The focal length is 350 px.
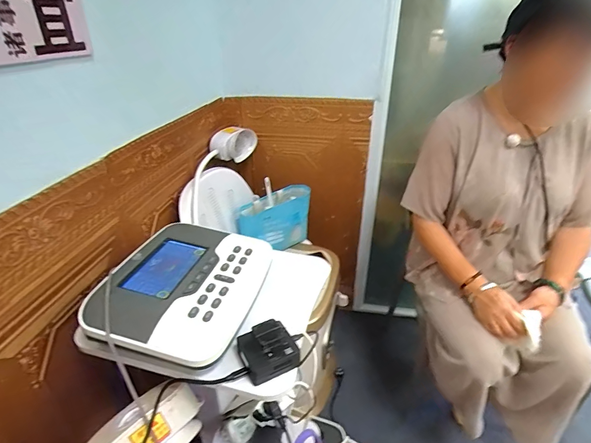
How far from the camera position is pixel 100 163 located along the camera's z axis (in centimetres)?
69.8

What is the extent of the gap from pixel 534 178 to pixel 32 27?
1.008m

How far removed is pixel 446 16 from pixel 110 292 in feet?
3.957

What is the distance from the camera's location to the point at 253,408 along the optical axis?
748 millimetres

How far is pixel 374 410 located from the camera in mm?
1202

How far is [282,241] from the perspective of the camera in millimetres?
1235

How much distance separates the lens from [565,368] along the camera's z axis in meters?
0.784

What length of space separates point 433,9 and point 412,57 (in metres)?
0.142

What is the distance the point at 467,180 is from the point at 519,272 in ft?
0.980

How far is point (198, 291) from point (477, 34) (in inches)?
45.55

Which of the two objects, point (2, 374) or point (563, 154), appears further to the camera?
point (563, 154)

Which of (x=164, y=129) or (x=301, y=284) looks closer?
(x=301, y=284)

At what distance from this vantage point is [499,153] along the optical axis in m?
0.822

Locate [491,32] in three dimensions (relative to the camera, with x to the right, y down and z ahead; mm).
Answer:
(617, -597, 1115)

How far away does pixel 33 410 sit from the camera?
555 millimetres

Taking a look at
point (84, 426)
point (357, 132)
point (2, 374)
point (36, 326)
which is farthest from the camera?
point (357, 132)

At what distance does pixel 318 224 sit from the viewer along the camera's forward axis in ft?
4.684

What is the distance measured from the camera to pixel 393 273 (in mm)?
1505

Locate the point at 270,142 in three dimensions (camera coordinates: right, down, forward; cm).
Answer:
(-9.2, -29.6, 133.2)

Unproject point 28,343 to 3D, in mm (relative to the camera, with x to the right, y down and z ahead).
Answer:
(-416, 190, 550)

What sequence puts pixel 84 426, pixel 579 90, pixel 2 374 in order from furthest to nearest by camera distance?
pixel 579 90
pixel 84 426
pixel 2 374

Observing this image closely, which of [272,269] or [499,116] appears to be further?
[499,116]

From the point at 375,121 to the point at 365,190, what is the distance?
0.260 metres
